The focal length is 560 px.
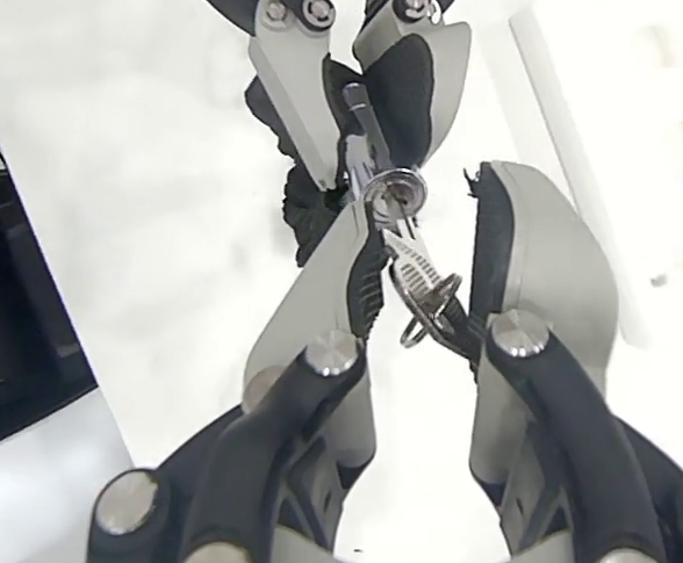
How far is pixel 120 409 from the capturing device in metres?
0.446

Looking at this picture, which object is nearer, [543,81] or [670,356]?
[543,81]

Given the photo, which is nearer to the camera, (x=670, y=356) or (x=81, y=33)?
(x=81, y=33)

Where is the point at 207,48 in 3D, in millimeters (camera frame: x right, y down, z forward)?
(-105, -176, 429)

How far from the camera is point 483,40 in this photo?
43.7 centimetres

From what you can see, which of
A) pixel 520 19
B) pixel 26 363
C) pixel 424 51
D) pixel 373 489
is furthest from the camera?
pixel 26 363

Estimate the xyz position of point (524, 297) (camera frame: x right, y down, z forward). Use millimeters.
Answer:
(29, 3, 89)

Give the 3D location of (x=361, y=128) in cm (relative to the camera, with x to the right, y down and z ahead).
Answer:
(0.5, -4.4, 16.3)

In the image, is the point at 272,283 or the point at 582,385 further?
the point at 272,283

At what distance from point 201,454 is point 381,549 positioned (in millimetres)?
422

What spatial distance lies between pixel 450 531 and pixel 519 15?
423mm

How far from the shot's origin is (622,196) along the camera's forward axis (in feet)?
1.361

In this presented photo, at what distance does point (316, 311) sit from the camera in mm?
103

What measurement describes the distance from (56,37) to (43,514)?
539mm

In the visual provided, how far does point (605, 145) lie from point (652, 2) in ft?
0.446

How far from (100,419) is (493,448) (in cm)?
68.9

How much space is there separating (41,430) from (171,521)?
0.690 m

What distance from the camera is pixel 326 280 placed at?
0.108 metres

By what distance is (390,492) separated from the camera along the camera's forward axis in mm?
459

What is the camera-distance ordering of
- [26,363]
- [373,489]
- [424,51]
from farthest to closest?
[26,363] > [373,489] > [424,51]

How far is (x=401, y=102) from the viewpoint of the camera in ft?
0.535

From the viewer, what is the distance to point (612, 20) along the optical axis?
1.322ft

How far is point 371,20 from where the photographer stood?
0.172 m
